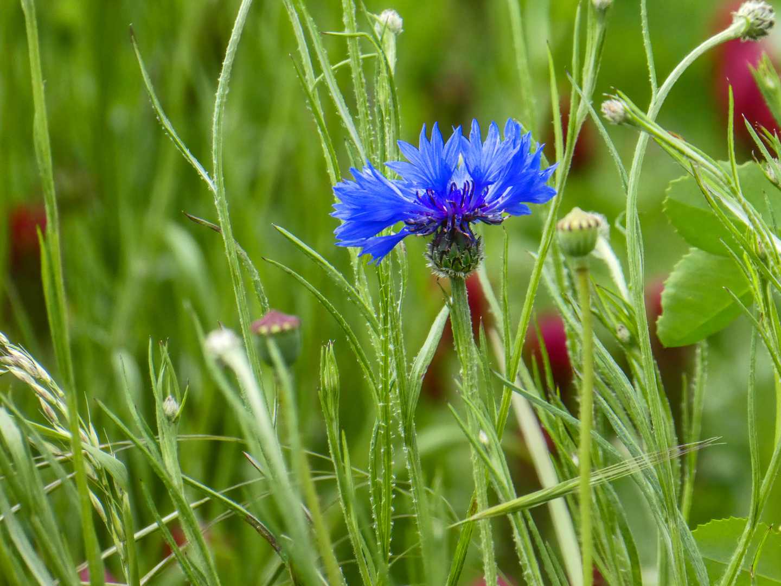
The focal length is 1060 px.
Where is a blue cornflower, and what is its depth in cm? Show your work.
Location: (443, 195)
Opposite edges: (335, 229), (555, 165)
Size in the image = sqrt((555 - 335)^2 + (229 - 165)^2) = 229 px
True size ≈ 4.7 cm
Distance from the camera = focal length * true size / size in the image = 1060 * 4.7 / 229 = 21.8 cm
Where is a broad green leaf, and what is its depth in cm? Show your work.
Location: (699, 298)
Opposite edges: (663, 343), (732, 259)
Size in the image = sqrt((732 - 663)^2 + (343 - 259)^2) = 109 px
True size ≈ 2.7 cm
Distance from the camera = focal length * true size / size in the image = 1060 * 2.7 / 109 = 26.3 cm
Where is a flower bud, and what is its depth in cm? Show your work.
Location: (330, 382)
Opposite edges: (327, 344), (333, 420)
Size in the image = sqrt((333 - 327)^2 + (420 - 344)^2) = 76 px
True size ≈ 1.5 cm
Distance from the camera = focal length * true size / size in the image = 1060 * 1.5 / 76 = 20.9 cm
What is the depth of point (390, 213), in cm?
21.8
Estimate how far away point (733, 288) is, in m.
0.27
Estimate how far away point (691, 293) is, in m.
0.26
